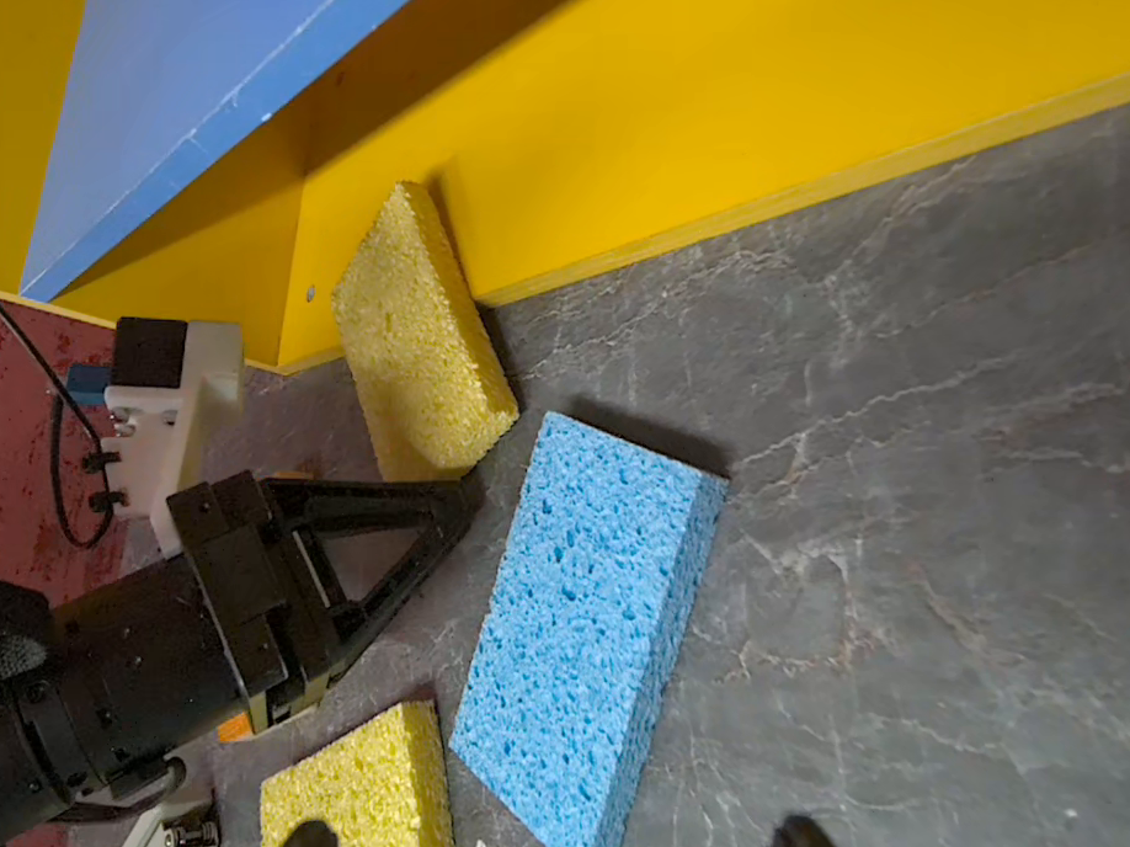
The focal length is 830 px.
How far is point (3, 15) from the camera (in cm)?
41.6
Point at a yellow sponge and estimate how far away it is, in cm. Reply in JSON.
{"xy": [421, 331], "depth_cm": 35.2}
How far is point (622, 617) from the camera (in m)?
0.26
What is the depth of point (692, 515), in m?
0.25
